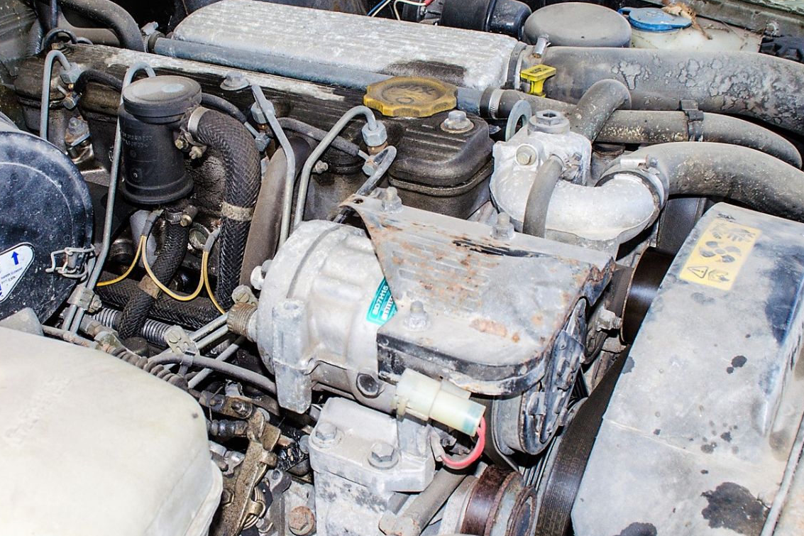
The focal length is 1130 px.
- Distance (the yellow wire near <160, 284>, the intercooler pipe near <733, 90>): 54.1 centimetres
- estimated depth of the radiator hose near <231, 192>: 89.0 centimetres
